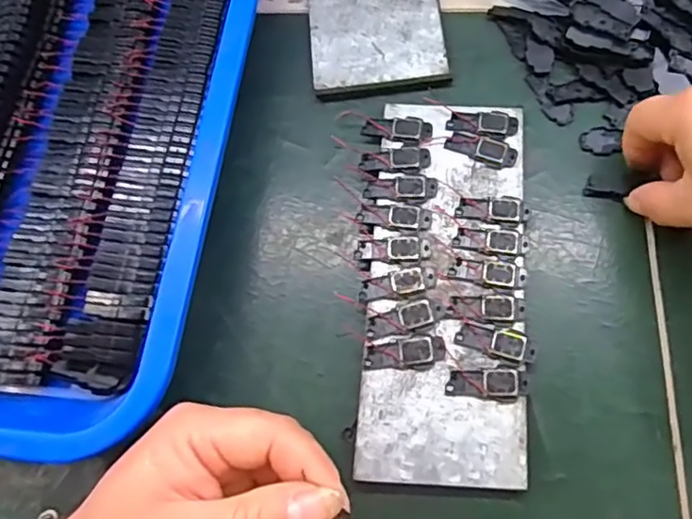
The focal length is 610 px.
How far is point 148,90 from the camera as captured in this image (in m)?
0.360

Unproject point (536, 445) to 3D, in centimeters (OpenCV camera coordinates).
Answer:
(9.0, 8.6, 28.6)

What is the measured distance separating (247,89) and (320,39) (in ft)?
0.175

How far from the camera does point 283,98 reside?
14.14 inches

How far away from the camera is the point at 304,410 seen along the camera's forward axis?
31.2 cm

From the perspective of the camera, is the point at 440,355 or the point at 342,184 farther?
the point at 342,184

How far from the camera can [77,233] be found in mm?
339

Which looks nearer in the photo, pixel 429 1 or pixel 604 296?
pixel 604 296

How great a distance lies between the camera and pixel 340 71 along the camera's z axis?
353 mm

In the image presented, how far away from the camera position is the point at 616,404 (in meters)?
0.289

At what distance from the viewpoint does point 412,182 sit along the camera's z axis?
32.5 cm

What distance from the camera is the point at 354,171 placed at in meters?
0.335

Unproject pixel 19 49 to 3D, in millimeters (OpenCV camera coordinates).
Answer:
(-183, -121, 358)

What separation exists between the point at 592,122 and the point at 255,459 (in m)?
0.246

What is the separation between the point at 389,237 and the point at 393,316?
41mm

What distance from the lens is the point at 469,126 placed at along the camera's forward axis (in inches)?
13.02

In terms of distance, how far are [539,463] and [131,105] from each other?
0.950 feet

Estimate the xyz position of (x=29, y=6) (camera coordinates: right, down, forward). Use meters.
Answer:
(-0.182, -0.150, 0.366)

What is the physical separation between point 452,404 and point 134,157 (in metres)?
0.213

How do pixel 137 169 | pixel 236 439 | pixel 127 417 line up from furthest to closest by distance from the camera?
1. pixel 137 169
2. pixel 127 417
3. pixel 236 439

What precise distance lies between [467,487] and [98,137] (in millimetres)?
266

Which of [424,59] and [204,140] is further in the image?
[424,59]

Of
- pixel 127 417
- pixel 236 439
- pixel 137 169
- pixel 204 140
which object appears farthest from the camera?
pixel 137 169
